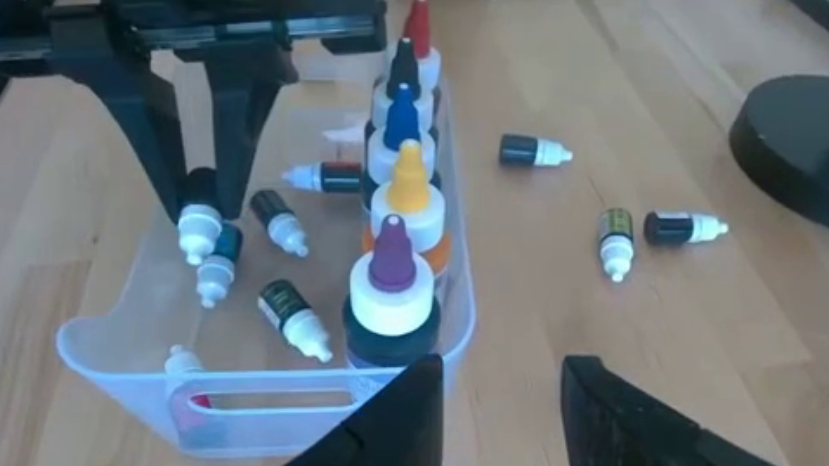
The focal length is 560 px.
To put the bottle located at (x=273, y=210) dead centre, is aiming the camera a bit more to the right the correct fix?
A. yes
B. no
B
In the camera view, is neither 'the gripper is left of the white cap located at (x=200, y=219)' nor 'the white cap located at (x=200, y=219) is right of the gripper' false?
A. yes
B. no
B
